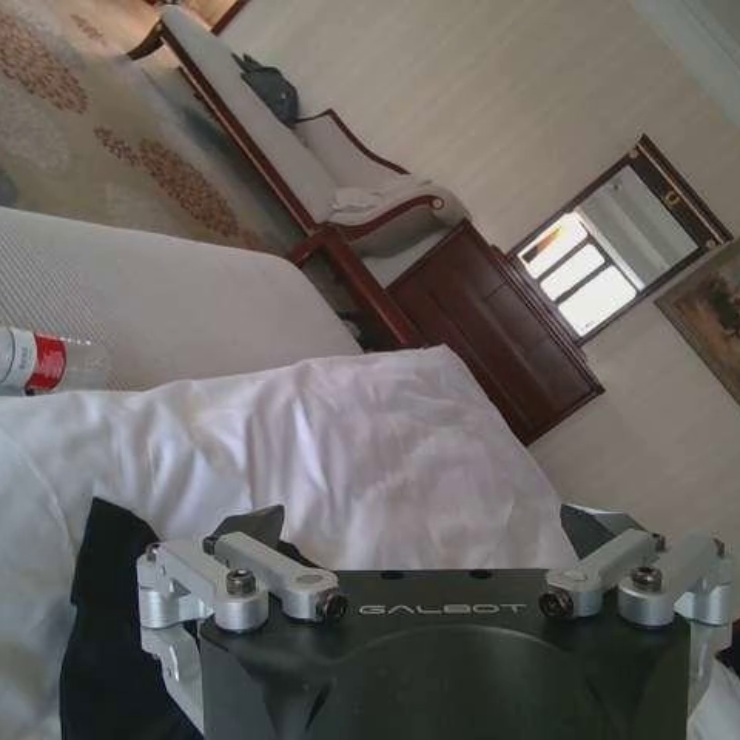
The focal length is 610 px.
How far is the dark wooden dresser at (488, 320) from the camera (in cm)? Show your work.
Physical size ≈ 112.4 cm
Opposite edges: (429, 253), (570, 412)
Size in pixels = √((570 - 429)² + (412 - 253)²) = 213 px
Depth = focal length · physical size / size in pixels = 610 · 112.4 / 213 = 321.9 cm
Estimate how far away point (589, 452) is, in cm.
361.5
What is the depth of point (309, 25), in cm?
377.0
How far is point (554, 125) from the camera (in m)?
3.474
